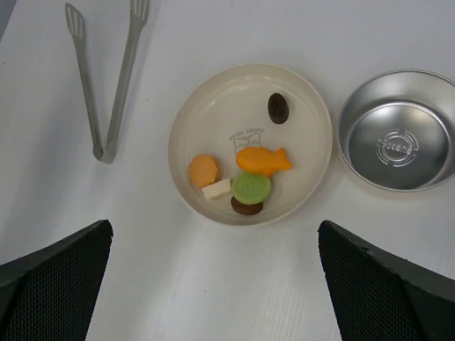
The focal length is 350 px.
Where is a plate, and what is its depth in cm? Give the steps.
Location: (221, 106)
Endpoints: (243, 65), (256, 224)
Apparent size = sqrt((256 - 243)**2 + (224 - 65)**2) = 160 px
Real size ~ 19.3 cm
Distance from the camera = focal length * real size / apparent size = 350 * 19.3 / 160 = 42.2 cm
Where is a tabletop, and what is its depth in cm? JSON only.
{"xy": [291, 18], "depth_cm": 43.6}
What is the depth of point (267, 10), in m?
0.451
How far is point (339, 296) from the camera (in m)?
0.124
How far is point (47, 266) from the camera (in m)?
0.094
